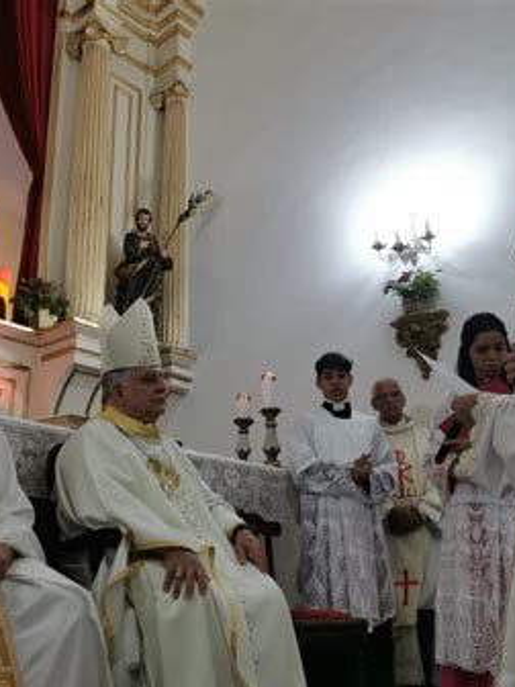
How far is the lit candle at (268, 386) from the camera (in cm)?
482.0
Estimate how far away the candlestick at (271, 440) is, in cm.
487.9
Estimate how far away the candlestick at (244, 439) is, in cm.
493.4
